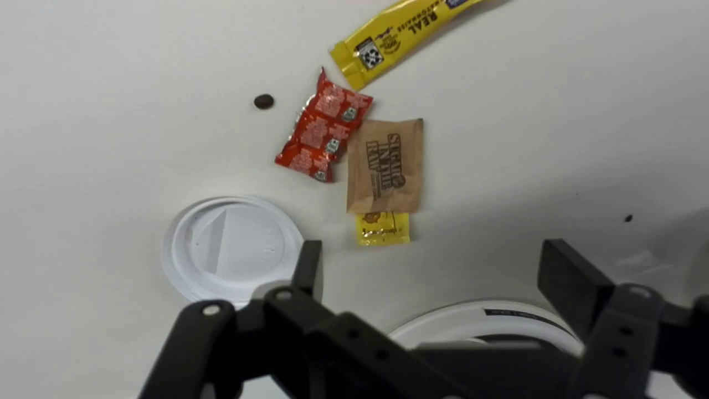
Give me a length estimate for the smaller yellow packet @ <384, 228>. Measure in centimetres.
3.7

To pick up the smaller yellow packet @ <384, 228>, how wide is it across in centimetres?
2.3

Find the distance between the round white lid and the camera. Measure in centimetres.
28.2

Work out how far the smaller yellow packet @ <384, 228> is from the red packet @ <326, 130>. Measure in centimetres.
7.9

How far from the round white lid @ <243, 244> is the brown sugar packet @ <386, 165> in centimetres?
11.3

